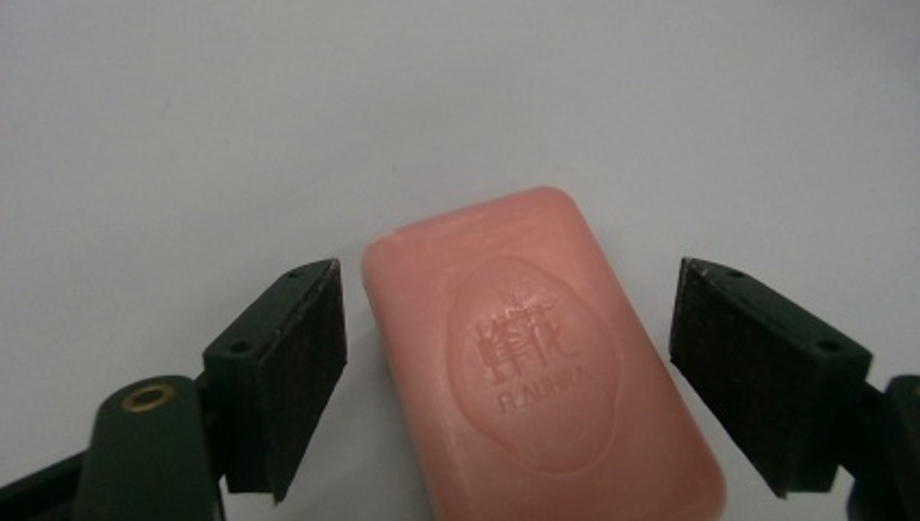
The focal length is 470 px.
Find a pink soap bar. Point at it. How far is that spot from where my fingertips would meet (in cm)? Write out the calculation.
Where the fingertips would meet: pixel (500, 292), depth ≈ 11.4 cm
Pink soap bar: pixel (556, 437), depth ≈ 8.4 cm
Forward = object depth − fingertip depth = 8.4 − 11.4 = -3.0 cm
Right of the fingertips ≈ 0.8 cm
Down from the fingertips ≈ 2.4 cm
Total distance = √(forward² + right² + down²) = √((-3.0)² + 0.8² + 2.4²) = 3.9 cm
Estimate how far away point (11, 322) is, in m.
0.122
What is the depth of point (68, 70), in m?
0.161
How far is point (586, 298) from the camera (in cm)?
9.6
